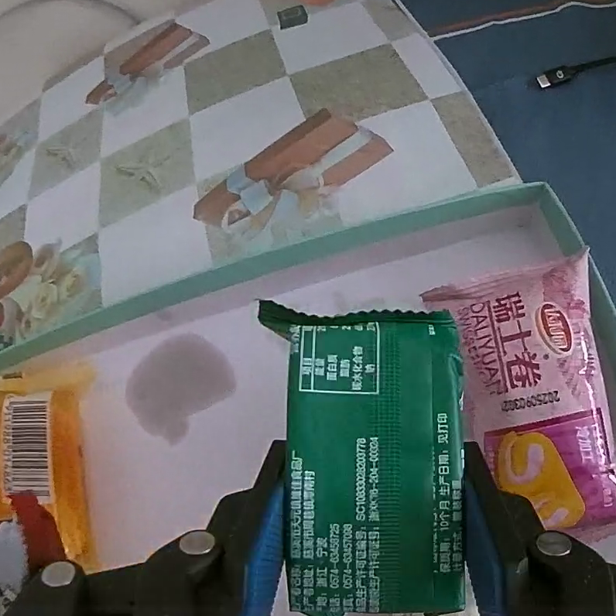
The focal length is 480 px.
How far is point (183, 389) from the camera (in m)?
0.20
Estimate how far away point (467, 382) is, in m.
0.16
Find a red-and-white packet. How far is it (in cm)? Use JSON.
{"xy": [535, 388], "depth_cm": 14.2}
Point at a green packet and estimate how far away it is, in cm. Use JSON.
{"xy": [375, 385], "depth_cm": 10.6}
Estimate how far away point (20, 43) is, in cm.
27.0
